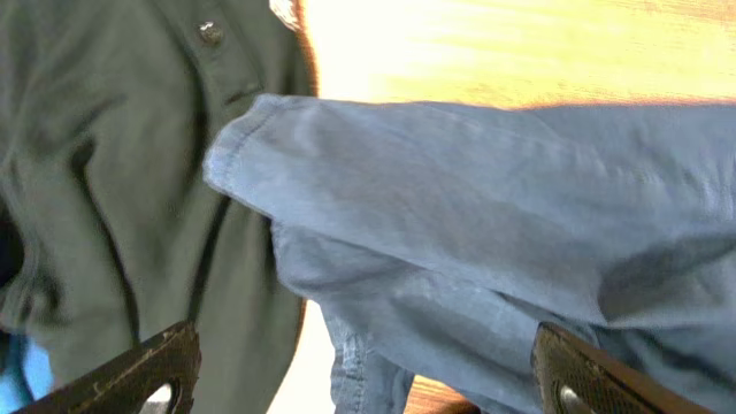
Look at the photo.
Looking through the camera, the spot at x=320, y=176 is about 17 cm away.
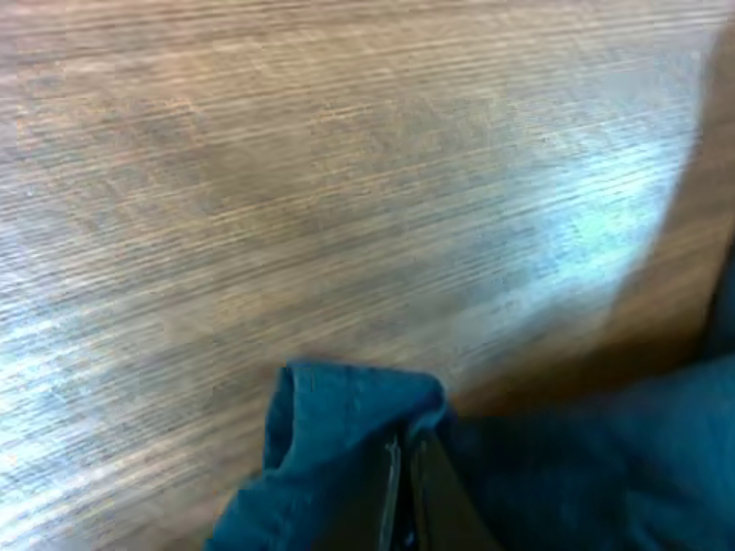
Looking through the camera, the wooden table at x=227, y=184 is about 10 cm away.
